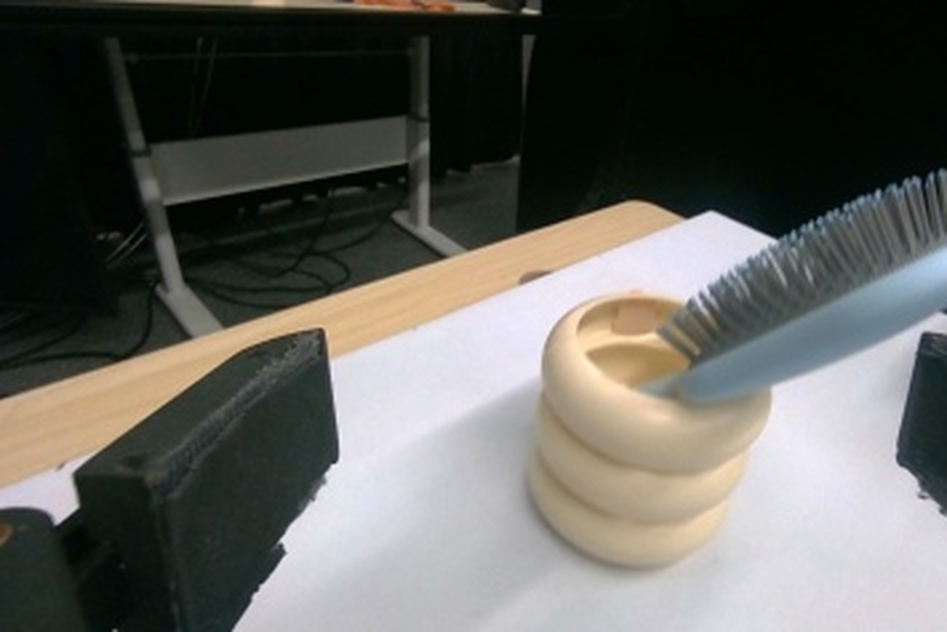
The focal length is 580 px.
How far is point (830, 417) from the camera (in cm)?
38.5
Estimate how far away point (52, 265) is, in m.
1.121
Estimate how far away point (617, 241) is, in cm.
60.6
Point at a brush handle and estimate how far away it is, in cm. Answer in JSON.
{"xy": [881, 308], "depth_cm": 15.6}
